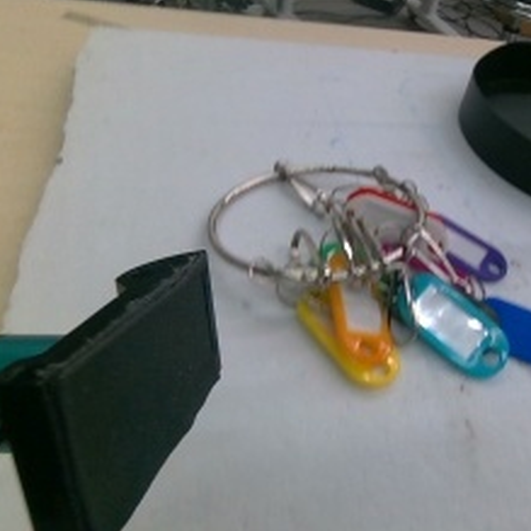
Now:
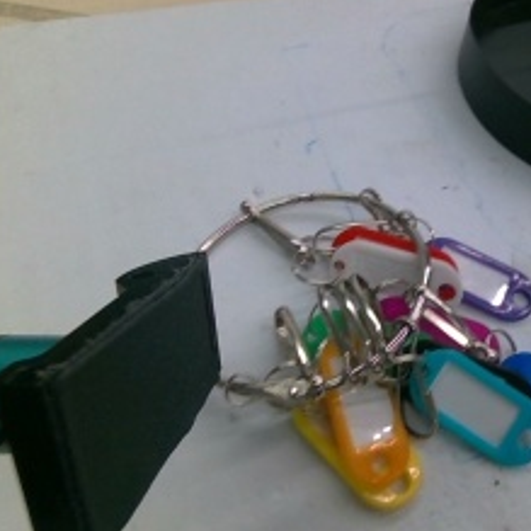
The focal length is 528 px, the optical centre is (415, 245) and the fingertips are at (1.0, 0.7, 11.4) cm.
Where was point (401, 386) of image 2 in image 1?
[390, 303]
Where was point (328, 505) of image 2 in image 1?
[318, 377]
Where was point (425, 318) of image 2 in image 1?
[415, 257]
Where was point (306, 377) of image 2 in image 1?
[318, 268]
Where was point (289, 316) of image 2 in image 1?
[305, 236]
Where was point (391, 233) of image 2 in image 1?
[395, 197]
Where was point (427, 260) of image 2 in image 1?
[424, 213]
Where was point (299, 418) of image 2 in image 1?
[303, 311]
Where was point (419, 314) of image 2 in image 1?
[413, 244]
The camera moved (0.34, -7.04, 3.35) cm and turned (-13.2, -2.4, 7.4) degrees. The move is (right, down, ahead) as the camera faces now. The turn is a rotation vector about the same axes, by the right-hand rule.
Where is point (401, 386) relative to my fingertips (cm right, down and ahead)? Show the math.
Same point in image 1: (390, 303)
Lens distortion: small
With the camera's turn undone = (390, 303) rotated by (13.2, 2.4, -7.4) degrees = (412, 182)
Disparity in y = 182 - 386 = -204 px
Pixels from centre = 182 - 245 = -63 px
Depth = (focal length · move down - pixels from centre · move ahead) / disparity = (528 · (-7.04) - (-63) · 3.35) / (-204) = (-3717.12 - (-211.05)) / (-204) = -3506.07 / (-204) = 17.2 cm
Right of the camera = (x - centre x) · depth / focal length = (401 - 415) · 17.2 / 528 = -0.5 cm
Down from the camera = (y - centre y) · depth / focal length = (386 - 245) · 17.2 / 528 = 4.6 cm
Offset = (right, down, depth) - fingertips = (-0.5, 4.6, 17.2) - (1.0, 0.7, 11.4) = (-1.5, 3.9, 5.8) cm
Would the fingertips close on that exact spot? no
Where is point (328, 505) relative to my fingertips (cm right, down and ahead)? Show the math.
Same point in image 1: (318, 377)
Lens distortion: small
With the camera's turn undone = (318, 377) rotated by (13.2, 2.4, -7.4) degrees = (353, 262)
Disparity in y = 262 - 505 = -243 px
Pixels from centre = 262 - 245 = 17 px
Depth = (focal length · move down - pixels from centre · move ahead) / disparity = (528 · (-7.04) - 17 · 3.35) / (-243) = (-3717.12 - 56.95) / (-243) = -3774.07 / (-243) = 15.5 cm
Right of the camera = (x - centre x) · depth / focal length = (328 - 415) · 15.5 / 528 = -2.6 cm
Down from the camera = (y - centre y) · depth / focal length = (505 - 245) · 15.5 / 528 = 7.6 cm
Offset = (right, down, depth) - fingertips = (-2.6, 7.6, 15.5) - (1.0, 0.7, 11.4) = (-3.6, 6.9, 4.1) cm
Would the fingertips close on that exact spot? no
